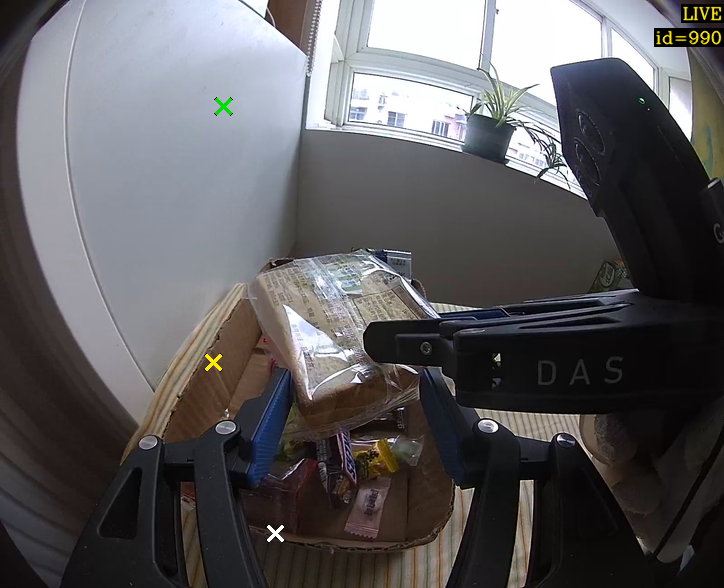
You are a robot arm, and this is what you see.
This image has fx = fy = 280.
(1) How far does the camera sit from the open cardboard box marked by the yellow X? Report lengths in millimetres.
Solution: The open cardboard box marked by the yellow X lies at roughly 185 mm from the camera.
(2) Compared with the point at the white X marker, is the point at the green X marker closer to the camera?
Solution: no
